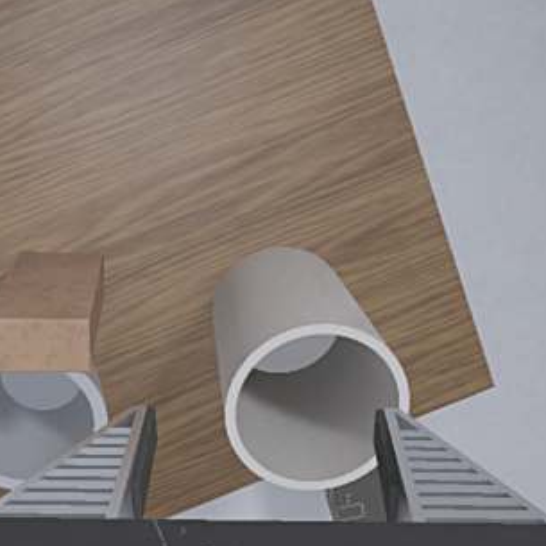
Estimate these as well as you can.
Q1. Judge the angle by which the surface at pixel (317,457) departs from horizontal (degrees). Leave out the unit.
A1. 89

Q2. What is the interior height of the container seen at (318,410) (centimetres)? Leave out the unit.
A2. 8

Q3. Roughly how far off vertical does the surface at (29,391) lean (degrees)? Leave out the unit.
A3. 90

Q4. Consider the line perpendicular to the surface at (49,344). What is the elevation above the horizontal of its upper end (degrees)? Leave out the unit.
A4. 90

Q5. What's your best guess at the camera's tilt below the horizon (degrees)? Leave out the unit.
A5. 70

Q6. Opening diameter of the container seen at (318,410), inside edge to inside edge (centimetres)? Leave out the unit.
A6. 5

